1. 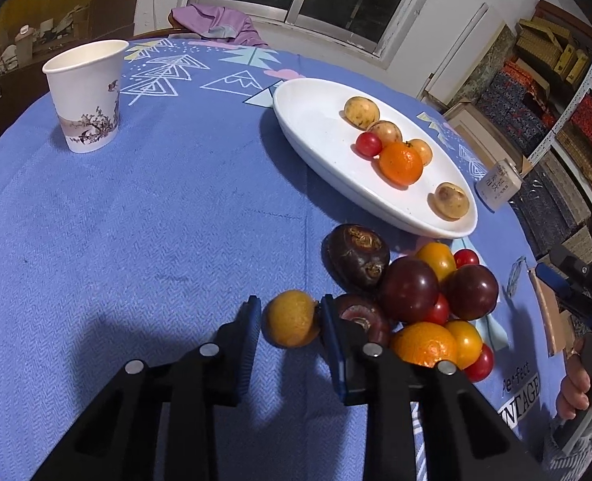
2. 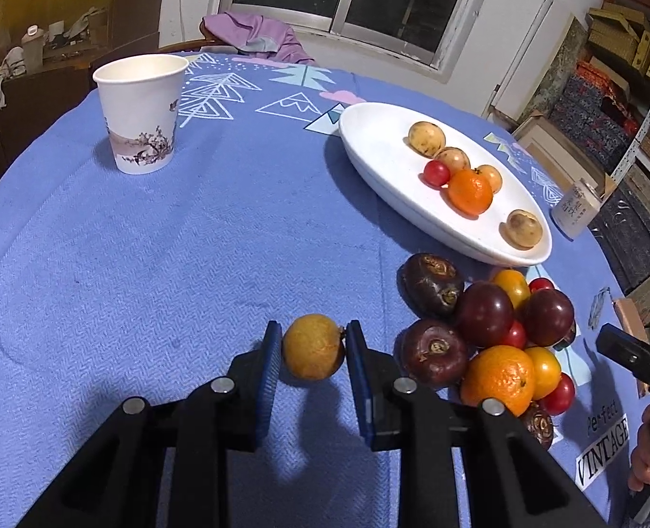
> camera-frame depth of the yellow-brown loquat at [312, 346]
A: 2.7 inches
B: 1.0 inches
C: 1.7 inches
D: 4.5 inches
D: 4.5 inches
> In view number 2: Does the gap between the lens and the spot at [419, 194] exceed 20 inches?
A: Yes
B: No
B: No
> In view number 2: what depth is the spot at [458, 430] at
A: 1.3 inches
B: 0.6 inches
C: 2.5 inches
C: 2.5 inches
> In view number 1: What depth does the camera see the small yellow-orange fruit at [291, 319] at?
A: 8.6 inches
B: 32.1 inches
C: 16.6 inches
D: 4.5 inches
D: 4.5 inches
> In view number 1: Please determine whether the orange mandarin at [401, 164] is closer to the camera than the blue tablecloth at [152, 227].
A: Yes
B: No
B: No
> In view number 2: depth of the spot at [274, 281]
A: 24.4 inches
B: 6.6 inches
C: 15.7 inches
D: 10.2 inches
B: 6.6 inches
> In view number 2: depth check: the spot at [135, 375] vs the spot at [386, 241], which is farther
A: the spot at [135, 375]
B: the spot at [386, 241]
B: the spot at [386, 241]
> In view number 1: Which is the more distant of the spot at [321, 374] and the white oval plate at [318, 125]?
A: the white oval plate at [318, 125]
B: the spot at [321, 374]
A: the white oval plate at [318, 125]
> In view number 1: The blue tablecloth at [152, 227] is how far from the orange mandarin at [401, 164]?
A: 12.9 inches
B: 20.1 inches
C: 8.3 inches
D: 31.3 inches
C: 8.3 inches
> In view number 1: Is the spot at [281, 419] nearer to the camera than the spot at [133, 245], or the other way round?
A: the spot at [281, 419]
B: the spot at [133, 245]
A: the spot at [281, 419]
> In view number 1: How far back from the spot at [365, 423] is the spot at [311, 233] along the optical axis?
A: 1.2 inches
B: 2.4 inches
B: 2.4 inches
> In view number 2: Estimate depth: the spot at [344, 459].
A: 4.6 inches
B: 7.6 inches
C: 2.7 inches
A: 4.6 inches
